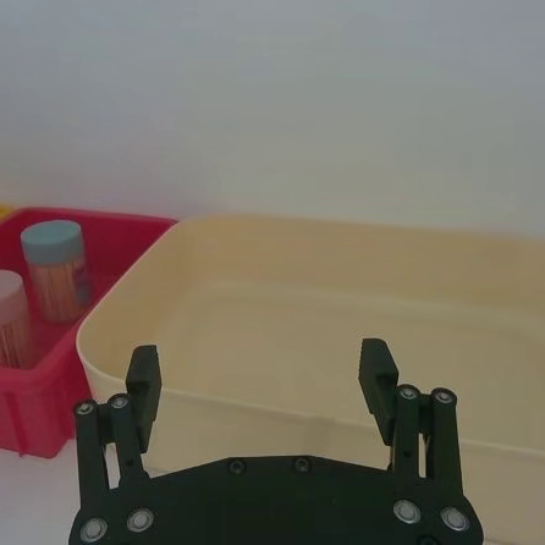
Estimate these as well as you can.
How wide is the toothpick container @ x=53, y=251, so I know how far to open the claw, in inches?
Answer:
1.7 inches
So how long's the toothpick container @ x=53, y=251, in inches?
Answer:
3.5 inches
